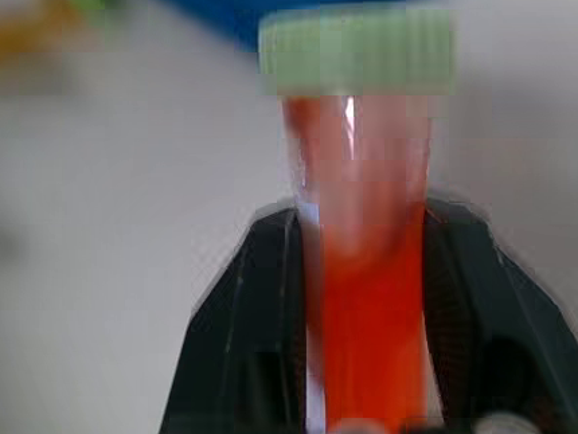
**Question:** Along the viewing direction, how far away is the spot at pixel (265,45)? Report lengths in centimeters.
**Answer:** 8.1 centimeters.

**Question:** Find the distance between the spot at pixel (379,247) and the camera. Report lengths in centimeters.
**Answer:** 8.4 centimeters.

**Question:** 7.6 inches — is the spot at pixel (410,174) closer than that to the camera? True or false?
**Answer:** True.

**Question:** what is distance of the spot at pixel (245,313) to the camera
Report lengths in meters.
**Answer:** 0.068 meters.

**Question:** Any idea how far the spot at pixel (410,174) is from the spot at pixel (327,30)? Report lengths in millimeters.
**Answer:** 26 millimeters.

